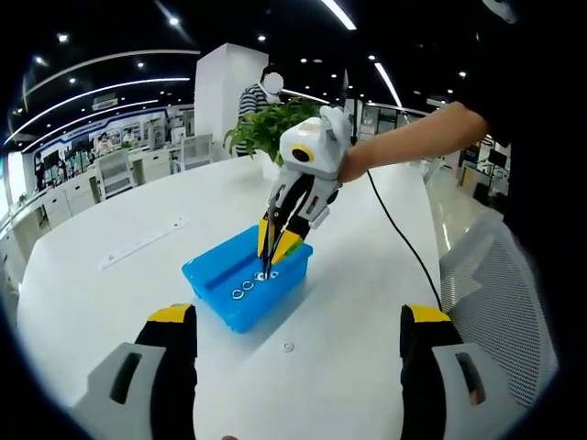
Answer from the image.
1. Say the depth of the spot at [235, 347]. A rough figure will do.
0.19 m.
2. Seen from the camera, which is farther off, the washers at [248, 285] or the spot at [386, 79]?
The spot at [386, 79].
3. How far is the spot at [141, 254] from the spot at [251, 188]? A rough figure will do.
0.45 m.
